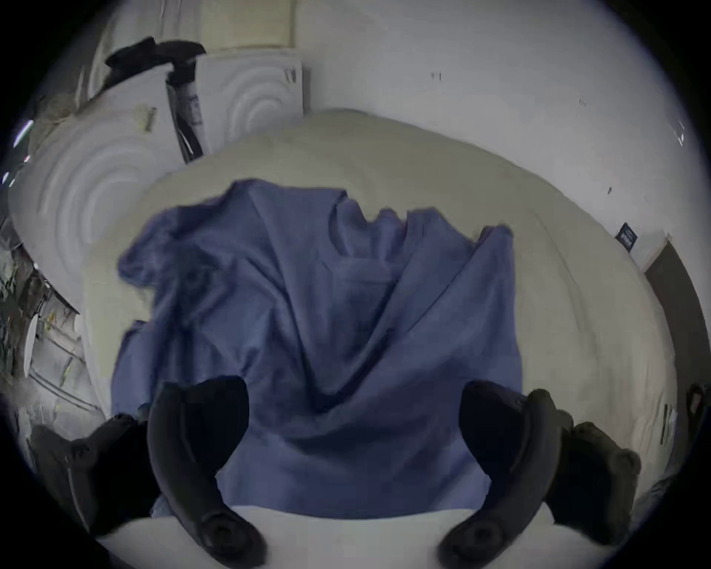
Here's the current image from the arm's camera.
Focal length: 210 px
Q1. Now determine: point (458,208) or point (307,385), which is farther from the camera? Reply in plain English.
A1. It's point (458,208).

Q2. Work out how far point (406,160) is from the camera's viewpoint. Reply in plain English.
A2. Somewhere near 14.5 inches.

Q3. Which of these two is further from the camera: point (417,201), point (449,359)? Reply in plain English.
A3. The farther one is point (417,201).

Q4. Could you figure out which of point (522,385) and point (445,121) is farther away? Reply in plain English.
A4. The more distant is point (445,121).

